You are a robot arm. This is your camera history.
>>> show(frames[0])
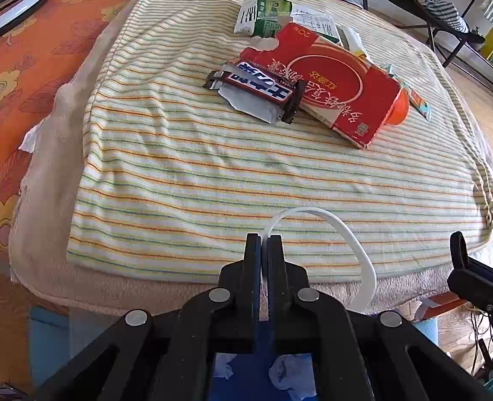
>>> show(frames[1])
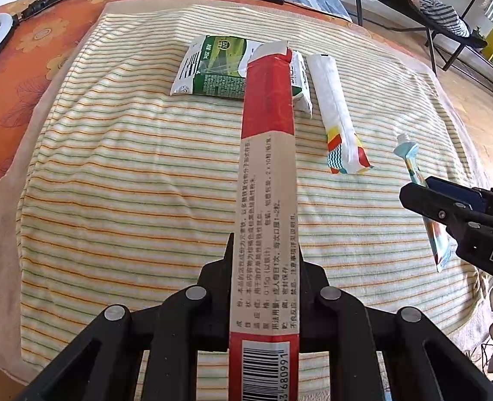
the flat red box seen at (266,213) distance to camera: 69 millimeters
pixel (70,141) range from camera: 196 millimeters
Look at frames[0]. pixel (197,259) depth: 157 millimeters
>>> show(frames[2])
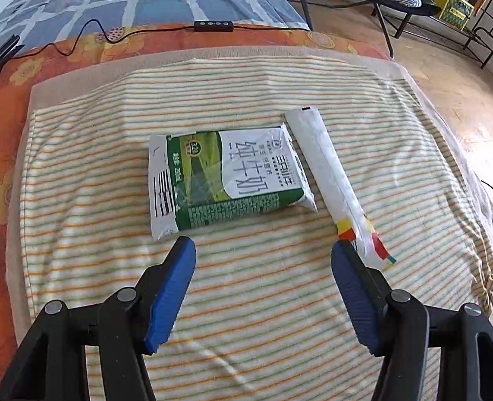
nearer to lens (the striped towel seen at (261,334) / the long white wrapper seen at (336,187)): The striped towel
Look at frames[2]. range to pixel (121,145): 229 millimeters
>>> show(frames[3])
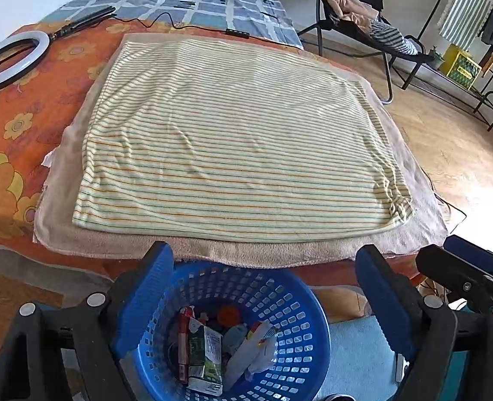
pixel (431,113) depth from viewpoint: 1467 millimeters
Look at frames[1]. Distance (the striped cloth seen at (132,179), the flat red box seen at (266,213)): 162 millimeters
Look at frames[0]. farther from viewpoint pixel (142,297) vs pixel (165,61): Pixel (165,61)
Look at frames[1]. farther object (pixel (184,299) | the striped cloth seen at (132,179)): The striped cloth seen at (132,179)
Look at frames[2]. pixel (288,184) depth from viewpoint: 215 millimeters
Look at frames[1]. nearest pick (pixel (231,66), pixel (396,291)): Pixel (396,291)
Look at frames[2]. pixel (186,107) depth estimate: 264 millimeters
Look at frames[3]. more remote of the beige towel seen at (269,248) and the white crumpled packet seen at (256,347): The white crumpled packet
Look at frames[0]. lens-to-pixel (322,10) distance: 351 millimeters
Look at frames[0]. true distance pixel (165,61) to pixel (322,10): 305 millimeters
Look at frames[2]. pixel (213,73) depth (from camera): 292 millimeters
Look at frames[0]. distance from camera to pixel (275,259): 99 millimeters
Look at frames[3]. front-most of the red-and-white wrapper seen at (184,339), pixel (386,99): The red-and-white wrapper seen at (184,339)
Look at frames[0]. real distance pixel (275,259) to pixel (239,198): 90 millimeters
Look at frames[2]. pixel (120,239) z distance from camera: 198 millimeters
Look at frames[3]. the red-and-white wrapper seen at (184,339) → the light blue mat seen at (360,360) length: 412 millimeters
